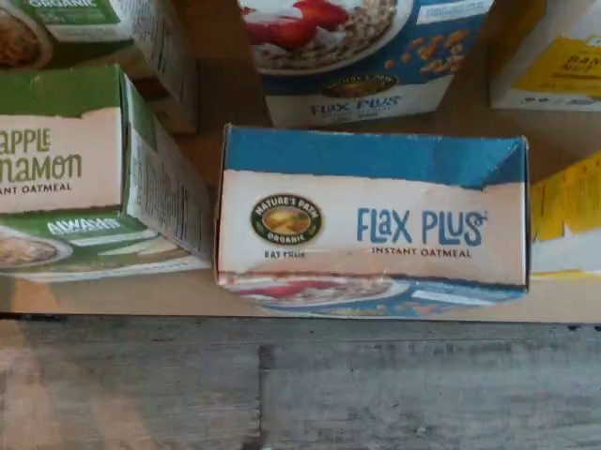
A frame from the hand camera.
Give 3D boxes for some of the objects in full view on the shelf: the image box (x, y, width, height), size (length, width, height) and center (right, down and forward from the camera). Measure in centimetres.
blue oatmeal box: [217, 127, 313, 191], [12.3, 7.5, 20.4], [3.2, 1.4, 32.7] cm

